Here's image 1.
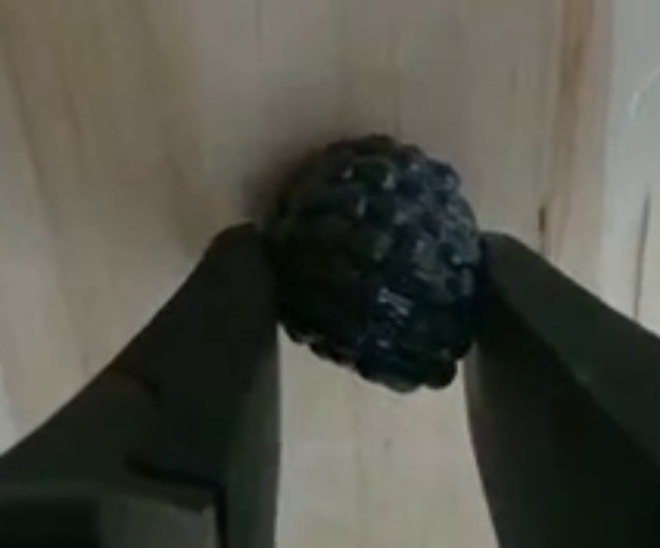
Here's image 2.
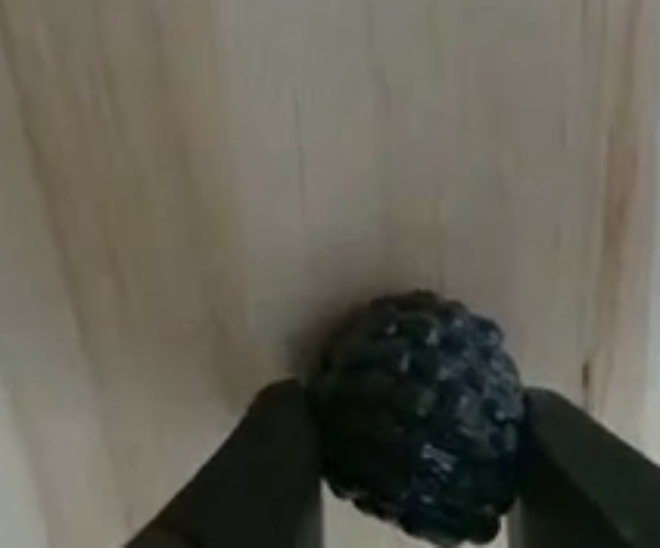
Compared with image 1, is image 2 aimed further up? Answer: Yes.
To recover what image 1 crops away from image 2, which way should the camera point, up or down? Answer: Up.
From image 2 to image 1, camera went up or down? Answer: Down.
